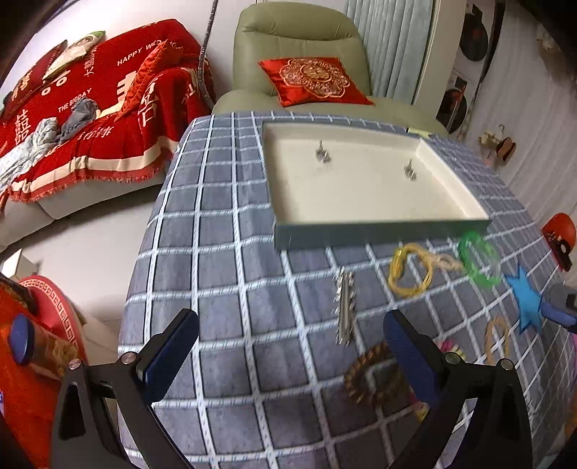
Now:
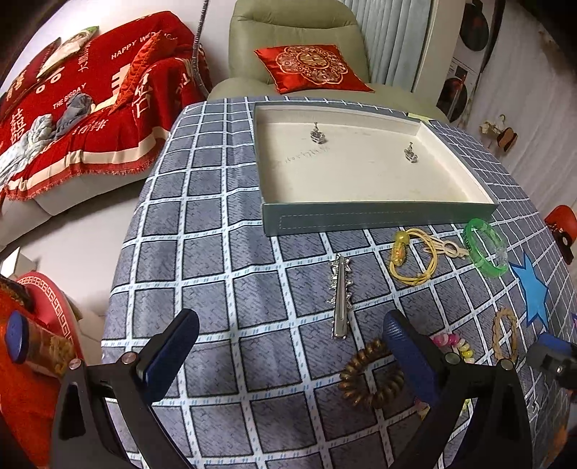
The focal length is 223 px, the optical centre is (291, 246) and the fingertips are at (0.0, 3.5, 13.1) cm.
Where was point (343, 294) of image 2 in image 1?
[347, 304]
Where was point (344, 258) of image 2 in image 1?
[348, 271]
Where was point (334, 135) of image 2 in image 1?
[338, 153]
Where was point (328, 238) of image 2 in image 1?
[333, 253]
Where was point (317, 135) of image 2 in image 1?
[322, 153]
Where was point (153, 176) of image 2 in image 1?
[165, 190]
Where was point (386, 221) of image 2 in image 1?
[386, 237]
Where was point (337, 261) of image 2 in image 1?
[341, 274]
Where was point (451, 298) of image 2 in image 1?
[445, 308]
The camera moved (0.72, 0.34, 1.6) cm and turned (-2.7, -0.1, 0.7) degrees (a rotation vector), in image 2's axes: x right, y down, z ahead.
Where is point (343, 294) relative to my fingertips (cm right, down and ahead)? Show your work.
Same point in image 1: (347, 304)
Lens distortion: small
Without the rotation = (347, 304) rotated by (2.7, 0.1, -0.7) degrees = (347, 292)
Disparity in x = 347 − 343 = 4 px, too small to triangulate
Depth ≈ 14.5 cm
Right of the camera ≈ 3.6 cm
Down from the camera ≈ 3.2 cm
From the fingertips = (right, down, depth) − fingertips = (3.6, 3.2, 14.5) − (0.0, 3.5, 13.1) = (3.6, -0.3, 1.4) cm
Between the fingers? maybe
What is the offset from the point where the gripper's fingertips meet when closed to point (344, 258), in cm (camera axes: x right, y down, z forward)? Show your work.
Same point in image 1: (348, 271)
Lens distortion: small
Without the rotation = (348, 271) rotated by (2.7, 0.1, -0.7) degrees = (348, 260)
Disparity in x = 348 − 344 = 4 px, too small to triangulate
Depth ≈ 16.3 cm
Right of the camera = (x − centre x) × depth ÷ focal length = (344 − 291) × 16.3 ÷ 223 = 3.9 cm
Down from the camera = (y − centre y) × depth ÷ focal length = (258 − 246) × 16.3 ÷ 223 = 0.9 cm
From the fingertips = (right, down, depth) − fingertips = (3.9, 0.9, 16.3) − (0.0, 3.5, 13.1) = (3.9, -2.6, 3.2) cm
Between the fingers? no
